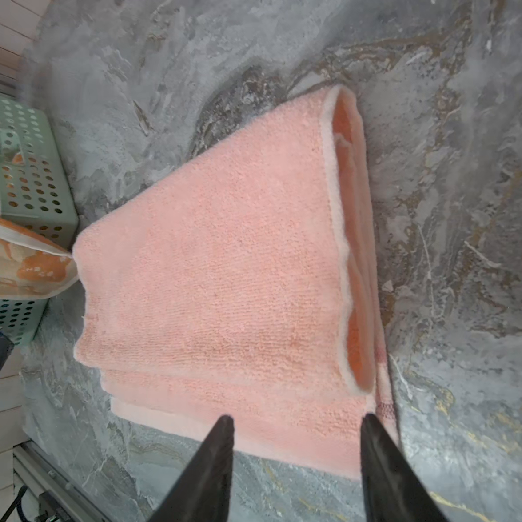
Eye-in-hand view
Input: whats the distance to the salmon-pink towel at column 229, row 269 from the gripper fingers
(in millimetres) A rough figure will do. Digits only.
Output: 126
